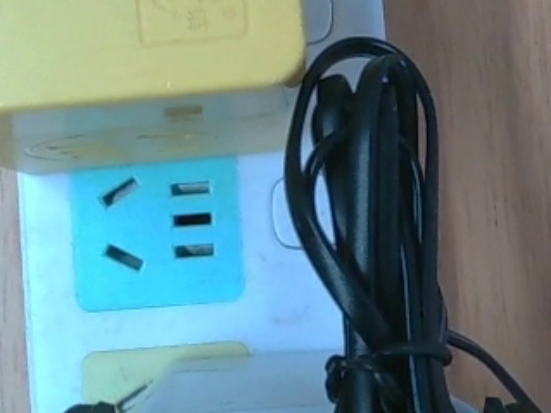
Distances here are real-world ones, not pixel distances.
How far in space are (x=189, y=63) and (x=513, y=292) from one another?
11.7 centimetres

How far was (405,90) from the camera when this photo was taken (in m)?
0.082

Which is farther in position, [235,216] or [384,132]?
[235,216]

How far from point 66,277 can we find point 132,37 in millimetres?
72

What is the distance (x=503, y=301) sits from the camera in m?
0.166

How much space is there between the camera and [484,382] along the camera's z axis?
0.543 ft

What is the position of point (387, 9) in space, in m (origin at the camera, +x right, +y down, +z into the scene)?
(0.028, -0.049, 0.168)

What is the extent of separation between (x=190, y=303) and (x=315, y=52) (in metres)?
0.056

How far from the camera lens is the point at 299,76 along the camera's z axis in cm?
8.3

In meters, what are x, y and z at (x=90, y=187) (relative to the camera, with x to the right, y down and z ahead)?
(-0.037, -0.004, 0.138)

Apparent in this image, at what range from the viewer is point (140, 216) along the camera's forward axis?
13.8 cm

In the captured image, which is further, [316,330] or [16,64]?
[316,330]

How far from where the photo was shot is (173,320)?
137 millimetres

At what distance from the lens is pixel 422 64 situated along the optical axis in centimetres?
16.8

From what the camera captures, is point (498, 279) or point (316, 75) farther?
point (498, 279)

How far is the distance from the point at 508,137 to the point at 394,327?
10.6cm

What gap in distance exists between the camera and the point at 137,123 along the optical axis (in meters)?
0.095

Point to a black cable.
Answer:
[377, 310]
